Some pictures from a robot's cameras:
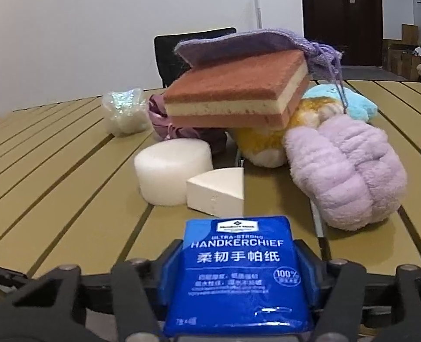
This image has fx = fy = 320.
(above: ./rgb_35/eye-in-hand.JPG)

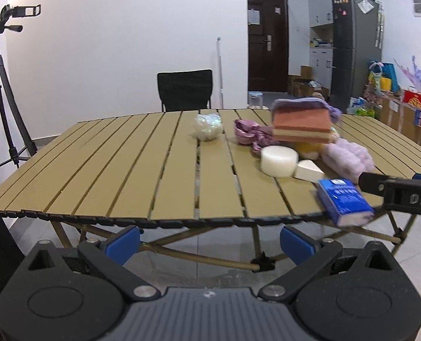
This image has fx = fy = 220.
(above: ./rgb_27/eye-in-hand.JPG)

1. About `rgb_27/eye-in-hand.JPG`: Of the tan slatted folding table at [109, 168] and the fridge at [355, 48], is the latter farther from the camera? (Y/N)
Y
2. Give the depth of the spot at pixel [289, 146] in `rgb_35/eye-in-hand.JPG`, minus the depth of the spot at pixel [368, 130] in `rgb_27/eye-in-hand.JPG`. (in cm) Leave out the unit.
-34.8
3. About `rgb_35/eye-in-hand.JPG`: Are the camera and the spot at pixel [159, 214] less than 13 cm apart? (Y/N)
N
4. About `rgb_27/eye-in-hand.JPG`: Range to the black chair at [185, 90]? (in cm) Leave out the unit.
132.5
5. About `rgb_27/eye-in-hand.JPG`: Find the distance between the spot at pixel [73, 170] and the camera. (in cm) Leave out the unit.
37.5
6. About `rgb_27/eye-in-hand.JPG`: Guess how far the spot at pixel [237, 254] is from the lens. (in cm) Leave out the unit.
78.3
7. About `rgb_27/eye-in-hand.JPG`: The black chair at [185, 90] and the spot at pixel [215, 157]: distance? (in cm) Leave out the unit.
105.6
